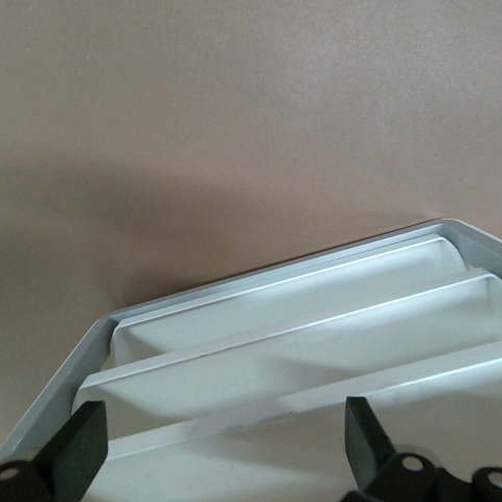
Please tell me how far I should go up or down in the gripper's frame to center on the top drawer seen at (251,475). Down: 3.6cm.
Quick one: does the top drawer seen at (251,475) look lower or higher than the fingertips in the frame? Lower.
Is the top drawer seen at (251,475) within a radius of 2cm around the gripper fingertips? No.
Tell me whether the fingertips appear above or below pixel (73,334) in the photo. Below.
